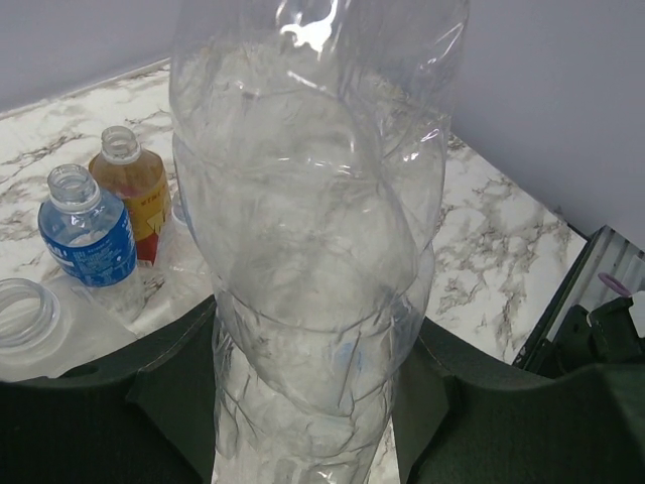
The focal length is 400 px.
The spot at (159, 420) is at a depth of 7.9 cm.
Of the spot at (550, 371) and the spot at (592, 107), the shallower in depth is the spot at (550, 371).
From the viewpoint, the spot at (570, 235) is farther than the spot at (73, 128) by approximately 13.5 cm.
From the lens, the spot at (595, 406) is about 3.6 cm away.
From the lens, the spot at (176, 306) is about 45.0 cm away.
